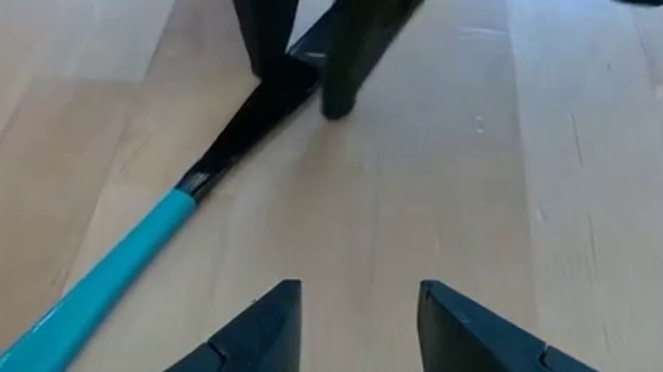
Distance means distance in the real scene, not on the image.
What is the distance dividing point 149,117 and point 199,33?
0.153 ft

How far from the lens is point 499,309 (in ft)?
0.476

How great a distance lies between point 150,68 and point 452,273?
0.141 m

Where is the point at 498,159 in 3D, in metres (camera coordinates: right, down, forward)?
(0.055, -0.008, 0.173)

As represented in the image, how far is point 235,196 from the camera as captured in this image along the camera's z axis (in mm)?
169

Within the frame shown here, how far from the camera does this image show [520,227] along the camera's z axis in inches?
6.25

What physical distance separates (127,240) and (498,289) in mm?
114

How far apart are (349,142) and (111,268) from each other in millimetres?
88

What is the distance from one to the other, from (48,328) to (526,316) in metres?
0.137

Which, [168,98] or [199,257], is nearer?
[199,257]

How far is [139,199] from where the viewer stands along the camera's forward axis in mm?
170

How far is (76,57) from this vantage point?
209 mm

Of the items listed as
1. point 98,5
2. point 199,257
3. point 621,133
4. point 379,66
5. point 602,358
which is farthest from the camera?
point 98,5

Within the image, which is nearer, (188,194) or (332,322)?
(332,322)

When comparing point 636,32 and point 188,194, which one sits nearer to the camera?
point 188,194

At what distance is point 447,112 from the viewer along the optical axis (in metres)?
0.185

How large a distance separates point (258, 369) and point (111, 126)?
15.0 cm

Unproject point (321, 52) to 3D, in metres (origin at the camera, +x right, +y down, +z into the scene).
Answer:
(-0.004, -0.051, 0.200)

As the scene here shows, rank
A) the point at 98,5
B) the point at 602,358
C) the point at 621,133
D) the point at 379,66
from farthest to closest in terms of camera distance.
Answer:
the point at 98,5 → the point at 379,66 → the point at 621,133 → the point at 602,358

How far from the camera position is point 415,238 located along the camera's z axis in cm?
15.8

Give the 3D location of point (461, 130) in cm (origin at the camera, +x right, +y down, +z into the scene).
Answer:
(4.5, -1.9, 18.1)

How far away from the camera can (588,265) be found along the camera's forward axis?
0.151m

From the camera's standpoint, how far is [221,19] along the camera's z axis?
0.218 metres
